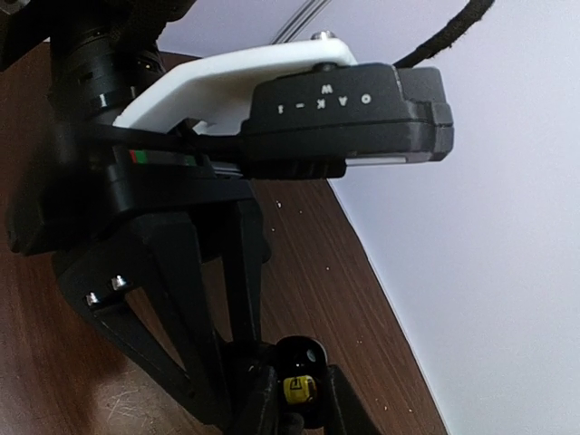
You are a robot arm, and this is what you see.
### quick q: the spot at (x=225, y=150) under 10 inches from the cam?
yep

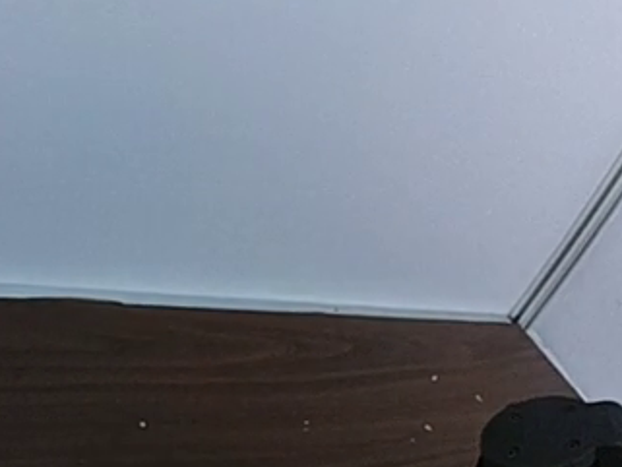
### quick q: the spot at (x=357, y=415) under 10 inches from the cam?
nope

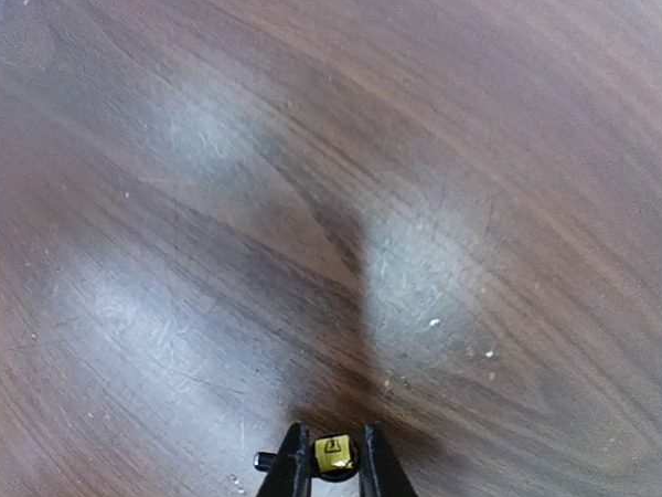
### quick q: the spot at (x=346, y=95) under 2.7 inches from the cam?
nope

